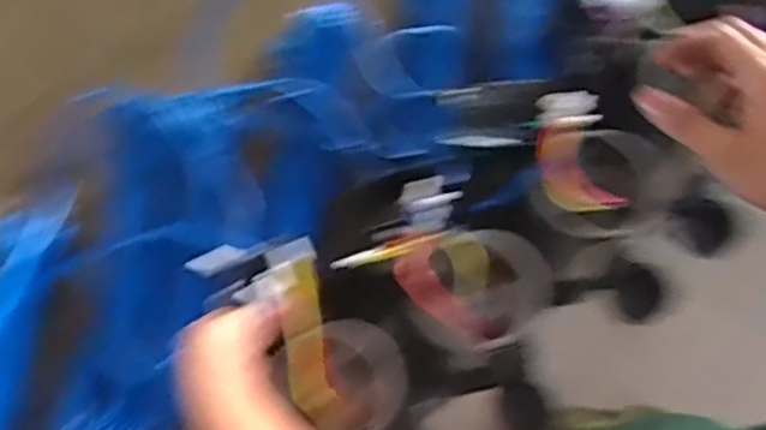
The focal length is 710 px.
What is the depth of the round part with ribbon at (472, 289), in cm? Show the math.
Opposite edges: (392, 272), (553, 273)
Real span ≈ 12.1 cm
Span in pixels = √((553 - 392)² + (273 - 272)²) = 161 px
Depth = focal length · real span / span in pixels = 710 · 12.1 / 161 = 53.4 cm
